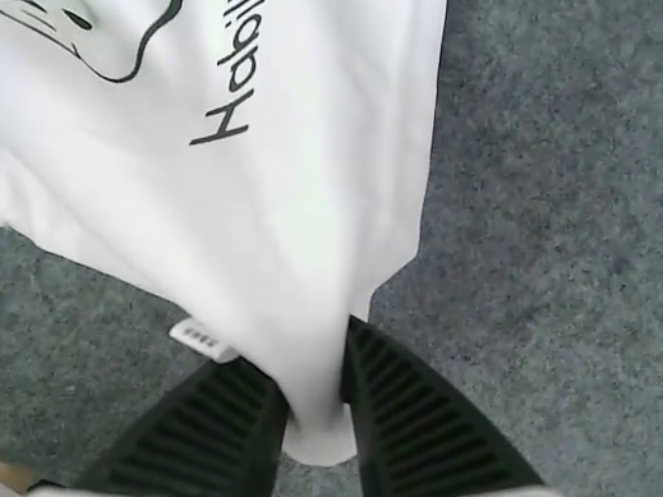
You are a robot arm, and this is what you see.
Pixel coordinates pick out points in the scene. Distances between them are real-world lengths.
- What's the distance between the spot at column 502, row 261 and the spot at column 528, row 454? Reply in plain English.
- Around 11.6 cm.
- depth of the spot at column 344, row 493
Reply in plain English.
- The depth is 30.6 cm.
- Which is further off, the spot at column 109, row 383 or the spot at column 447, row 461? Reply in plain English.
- The spot at column 109, row 383, I'd say.
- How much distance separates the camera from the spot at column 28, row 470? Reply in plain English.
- Looks like 27.1 cm.
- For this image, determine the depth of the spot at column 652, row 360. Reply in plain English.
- Maybe 33.0 cm.
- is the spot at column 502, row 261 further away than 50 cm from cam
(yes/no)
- no
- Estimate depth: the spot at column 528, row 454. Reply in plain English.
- About 32.5 cm from the camera.
